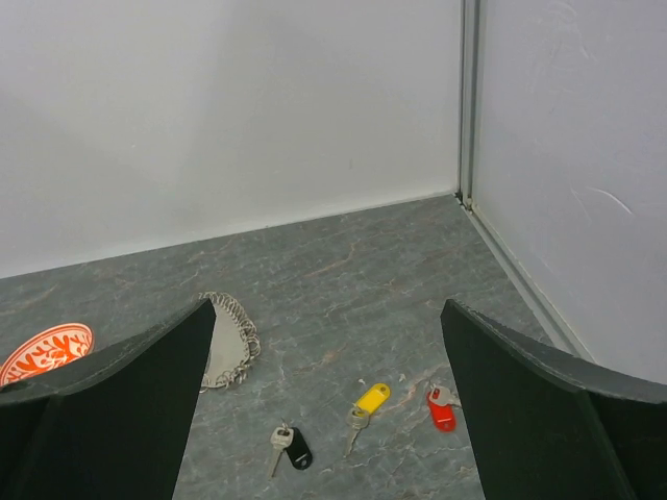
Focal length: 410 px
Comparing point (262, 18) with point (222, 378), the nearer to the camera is point (222, 378).
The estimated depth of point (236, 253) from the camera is 73.0cm.
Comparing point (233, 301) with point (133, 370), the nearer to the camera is point (133, 370).
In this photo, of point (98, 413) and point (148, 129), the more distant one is point (148, 129).
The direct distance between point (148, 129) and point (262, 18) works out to 26.4cm.
